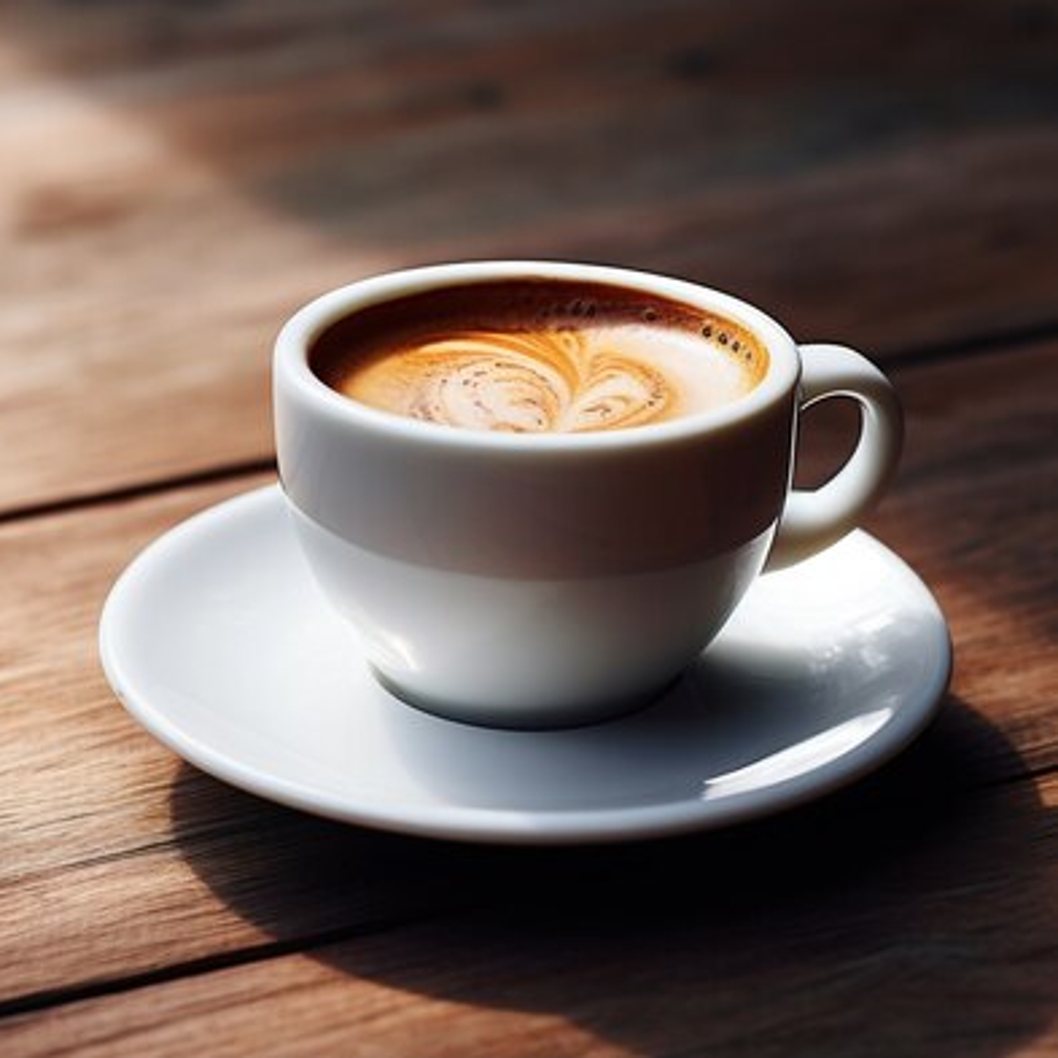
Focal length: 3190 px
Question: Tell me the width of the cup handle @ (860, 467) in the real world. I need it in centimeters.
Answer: 2.0 centimeters.

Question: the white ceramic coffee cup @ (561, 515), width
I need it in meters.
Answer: 0.100 meters.

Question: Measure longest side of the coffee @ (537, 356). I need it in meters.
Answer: 0.082 meters.

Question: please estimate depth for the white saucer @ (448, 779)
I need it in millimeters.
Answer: 541 millimeters.

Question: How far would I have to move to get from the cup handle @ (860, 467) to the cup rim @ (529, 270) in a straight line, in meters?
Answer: 0.072 meters.

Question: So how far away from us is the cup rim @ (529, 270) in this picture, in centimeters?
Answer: 60.1 centimeters.

